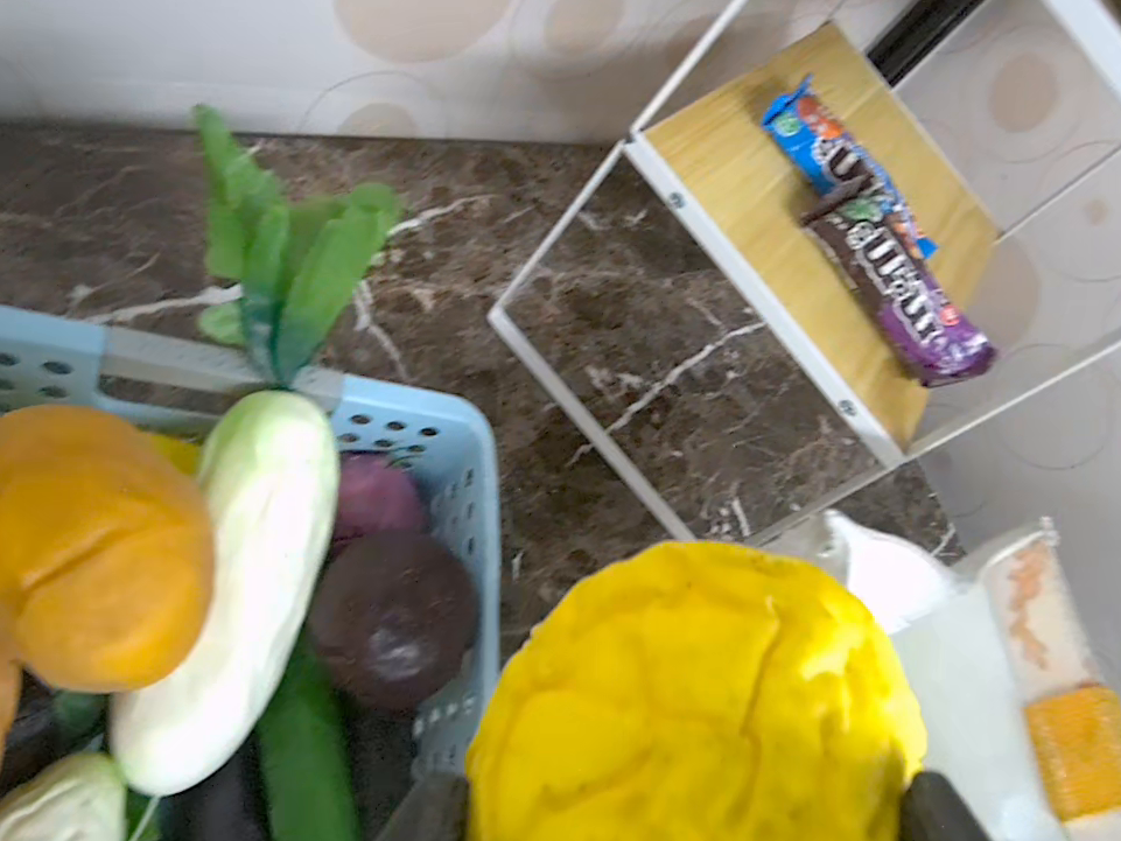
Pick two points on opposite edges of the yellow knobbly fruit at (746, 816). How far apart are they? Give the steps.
Actual size ≈ 4.7 cm
Opposite edges: (471, 798), (897, 827)
Apparent size = √((897 - 471)² + (827 - 798)²) = 427 px
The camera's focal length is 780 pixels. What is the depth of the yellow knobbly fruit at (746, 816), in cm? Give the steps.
Distance from the camera = focal length · actual size / apparent size = 780 · 4.7 / 427 = 8.6 cm
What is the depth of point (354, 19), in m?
0.437
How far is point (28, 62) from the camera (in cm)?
36.8
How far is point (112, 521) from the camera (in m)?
0.219
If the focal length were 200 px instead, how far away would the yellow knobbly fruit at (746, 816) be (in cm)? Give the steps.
Distance from the camera = focal length · actual size / apparent size = 200 · 4.7 / 427 = 2.2 cm
